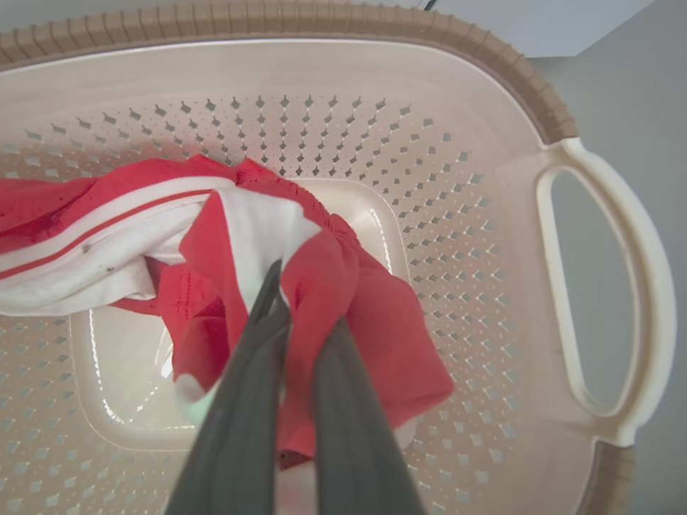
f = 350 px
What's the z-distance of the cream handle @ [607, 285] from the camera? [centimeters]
31.6 centimeters
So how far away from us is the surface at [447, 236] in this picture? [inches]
8.4 inches
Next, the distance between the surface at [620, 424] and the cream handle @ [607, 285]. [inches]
8.9 inches
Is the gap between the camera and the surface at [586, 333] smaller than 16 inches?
Yes
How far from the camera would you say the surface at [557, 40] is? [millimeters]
260 millimeters
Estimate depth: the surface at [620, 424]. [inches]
5.1 inches
